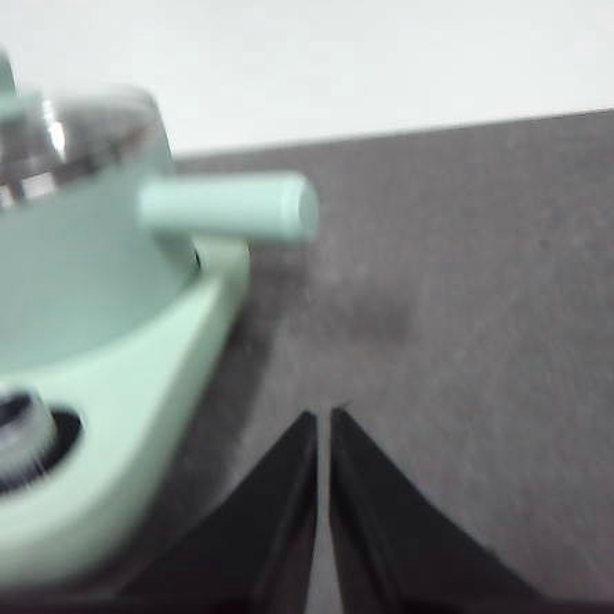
to point at the lid at (10, 146) how must the gripper move in left right and up down
=> Move the gripper 15.0 cm left and 2.4 cm up.
Robot, how far forward along the tool axis is the lid at (10, 146) from your fingertips?
=> 20.1 cm.
